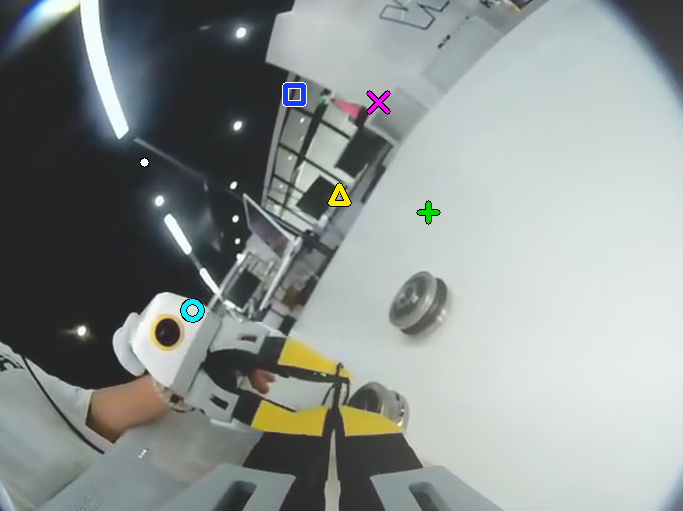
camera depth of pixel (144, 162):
1.97 meters
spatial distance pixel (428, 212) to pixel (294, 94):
3.75 meters
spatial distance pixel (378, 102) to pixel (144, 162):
2.50 meters
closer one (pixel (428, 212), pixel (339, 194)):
Pixel (428, 212)
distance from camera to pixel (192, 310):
0.17 meters
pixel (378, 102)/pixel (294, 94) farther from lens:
Pixel (294, 94)
